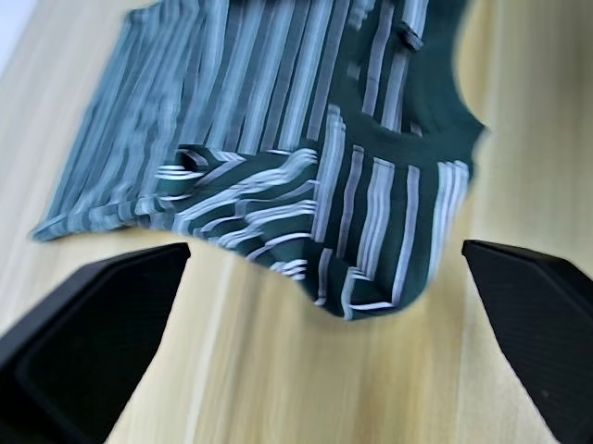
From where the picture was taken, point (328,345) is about 0.15 m away.
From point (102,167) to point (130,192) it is 0.07 m.
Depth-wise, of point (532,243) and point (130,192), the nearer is point (532,243).
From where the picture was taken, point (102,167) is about 0.27 m away.
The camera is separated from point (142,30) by 0.32 m.
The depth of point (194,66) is 0.25 m.
